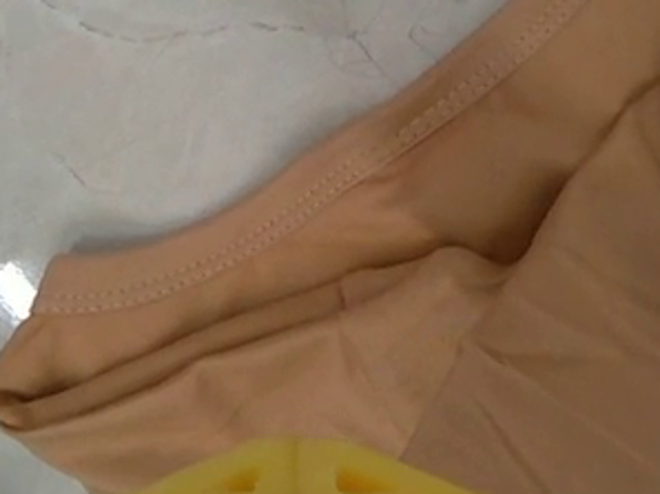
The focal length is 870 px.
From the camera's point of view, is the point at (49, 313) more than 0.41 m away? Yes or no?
No
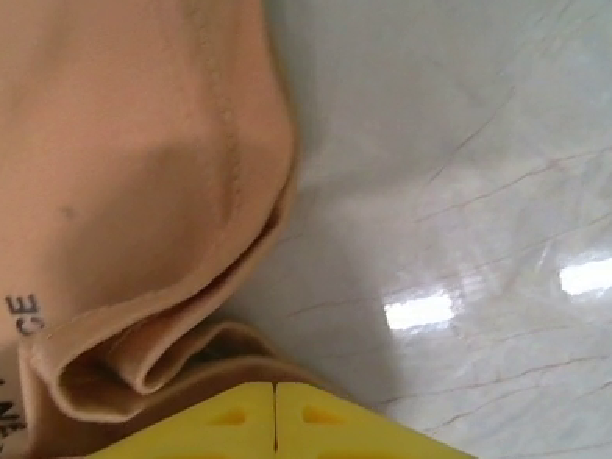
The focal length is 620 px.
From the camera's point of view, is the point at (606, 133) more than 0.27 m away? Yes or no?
No
